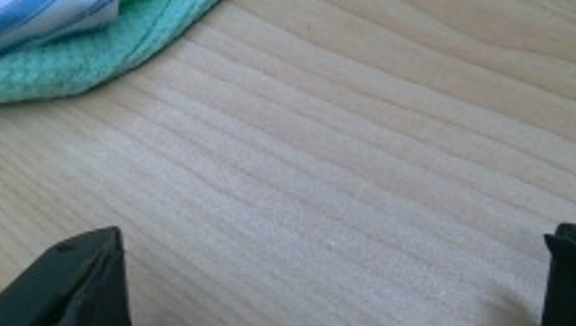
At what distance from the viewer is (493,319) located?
0.10 m

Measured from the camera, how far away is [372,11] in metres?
0.15

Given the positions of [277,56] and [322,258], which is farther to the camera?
[277,56]

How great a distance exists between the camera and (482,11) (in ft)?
0.48

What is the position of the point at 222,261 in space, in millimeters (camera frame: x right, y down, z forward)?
(-13, 19, 109)

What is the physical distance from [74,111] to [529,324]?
10.4 cm

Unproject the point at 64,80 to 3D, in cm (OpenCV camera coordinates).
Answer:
(-4.8, -1.8, 12.6)

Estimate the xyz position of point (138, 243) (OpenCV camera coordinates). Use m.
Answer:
(-0.029, 0.016, 0.111)

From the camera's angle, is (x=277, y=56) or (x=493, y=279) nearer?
(x=493, y=279)

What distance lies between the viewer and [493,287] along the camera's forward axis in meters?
0.11

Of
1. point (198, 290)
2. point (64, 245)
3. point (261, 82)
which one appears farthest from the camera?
point (261, 82)

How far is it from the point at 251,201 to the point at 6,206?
0.163 feet

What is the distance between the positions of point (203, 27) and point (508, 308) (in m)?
0.09

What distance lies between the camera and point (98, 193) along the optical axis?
117mm

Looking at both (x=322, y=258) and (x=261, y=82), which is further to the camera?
(x=261, y=82)

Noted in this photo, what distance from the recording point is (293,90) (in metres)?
0.13

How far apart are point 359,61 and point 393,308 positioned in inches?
2.38

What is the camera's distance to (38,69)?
4.84 inches

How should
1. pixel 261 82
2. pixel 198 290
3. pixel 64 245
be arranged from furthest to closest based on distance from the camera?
pixel 261 82, pixel 198 290, pixel 64 245

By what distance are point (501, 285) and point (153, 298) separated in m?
0.07

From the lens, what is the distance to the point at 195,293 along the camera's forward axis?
106 mm

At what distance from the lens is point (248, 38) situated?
141 mm

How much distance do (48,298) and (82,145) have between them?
0.06m
